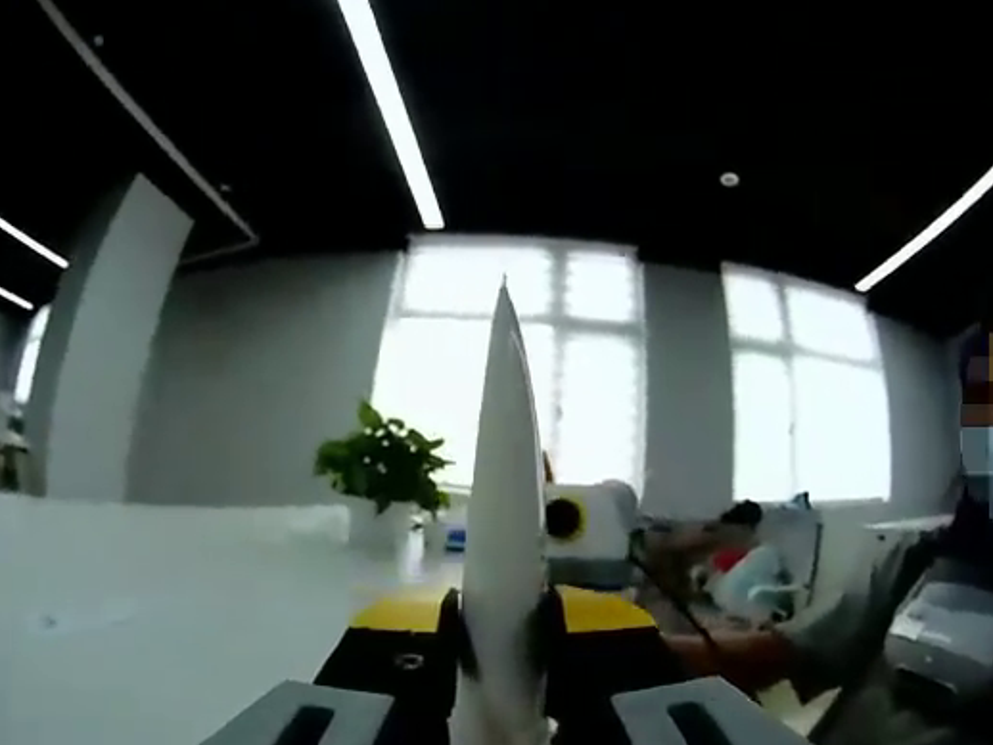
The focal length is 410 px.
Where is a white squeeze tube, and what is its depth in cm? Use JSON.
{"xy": [499, 728], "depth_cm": 8.4}
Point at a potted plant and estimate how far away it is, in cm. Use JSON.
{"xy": [384, 464], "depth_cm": 96.0}
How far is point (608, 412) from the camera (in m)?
2.497
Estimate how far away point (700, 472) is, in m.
2.301
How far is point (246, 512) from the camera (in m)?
1.104
